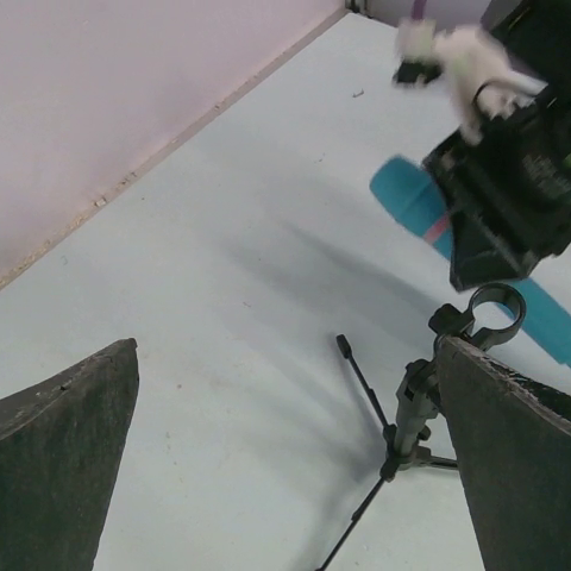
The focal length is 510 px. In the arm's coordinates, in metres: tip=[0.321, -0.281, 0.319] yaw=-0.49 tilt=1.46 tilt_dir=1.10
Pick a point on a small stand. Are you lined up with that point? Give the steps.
Small stand: pixel (451, 324)
Where the gripper would land if it went straight down: (341, 525)
Error right in the picture ≈ 0.072 m
Error up in the picture ≈ 0.068 m
Picture right, in the arm's axes = (cos(yaw), sin(yaw)) = (cos(-0.49), sin(-0.49)) = (0.882, -0.471)
Picture up, in the arm's axes = (-sin(yaw), cos(yaw)) = (0.471, 0.882)
Move = error right * picture right + error up * picture up = 0.072 * (0.882, -0.471) + 0.068 * (0.471, 0.882) = (0.096, 0.026) m
Target = tip + move = (0.321, -0.281) + (0.096, 0.026) = (0.417, -0.255) m
Length of the move = sqrt(0.096^2 + 0.026^2) = 0.099 m
Lined up (within 0.02 m)? 0.099 >= 0.02, so no
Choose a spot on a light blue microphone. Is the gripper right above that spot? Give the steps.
Light blue microphone: pixel (402, 184)
Where the gripper would land if it went straight down: (341, 525)
Error right in the picture ≈ 0.064 m
Error up in the picture ≈ 0.209 m
Picture right, in the arm's axes = (cos(yaw), sin(yaw)) = (cos(-0.49), sin(-0.49)) = (0.882, -0.471)
Picture up, in the arm's axes = (-sin(yaw), cos(yaw)) = (0.471, 0.882)
Move = error right * picture right + error up * picture up = 0.064 * (0.882, -0.471) + 0.209 * (0.471, 0.882) = (0.155, 0.154) m
Target = tip + move = (0.321, -0.281) + (0.155, 0.154) = (0.476, -0.127) m
Length of the move = sqrt(0.155^2 + 0.154^2) = 0.218 m
Lined up (within 0.02 m)? 0.218 >= 0.02, so no
